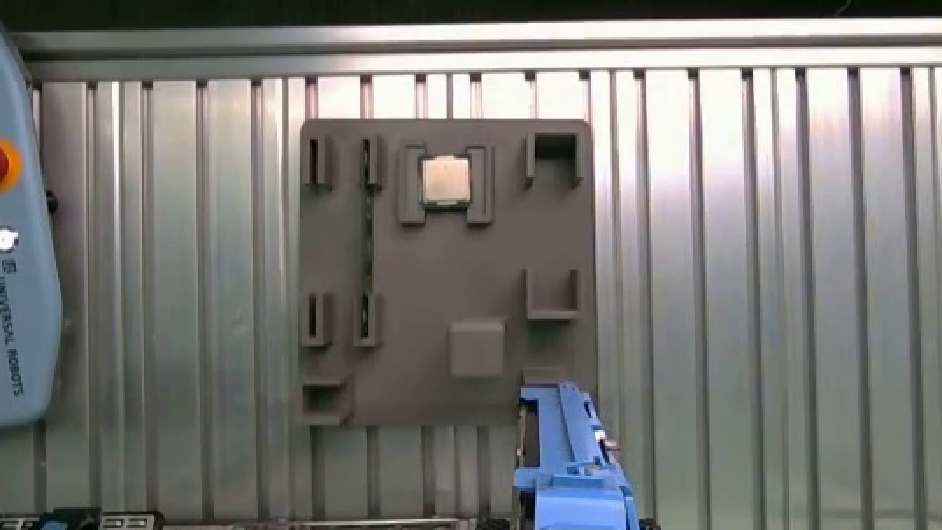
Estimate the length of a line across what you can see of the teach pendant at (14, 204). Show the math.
Physical size ≈ 25.1 cm
Edge pixels: (14, 50), (14, 425)
Size in pixels = 425 - 50 = 375 px
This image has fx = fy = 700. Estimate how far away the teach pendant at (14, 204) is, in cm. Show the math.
Depth = focal length · physical size / size in pixels = 700 · 25.1 / 375 = 46.9 cm
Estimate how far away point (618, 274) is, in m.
0.502
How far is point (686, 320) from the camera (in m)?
0.503
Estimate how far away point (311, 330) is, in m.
0.472
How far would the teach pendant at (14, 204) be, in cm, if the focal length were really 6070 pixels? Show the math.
Depth = focal length · physical size / size in pixels = 6070 · 25.1 / 375 = 406.3 cm
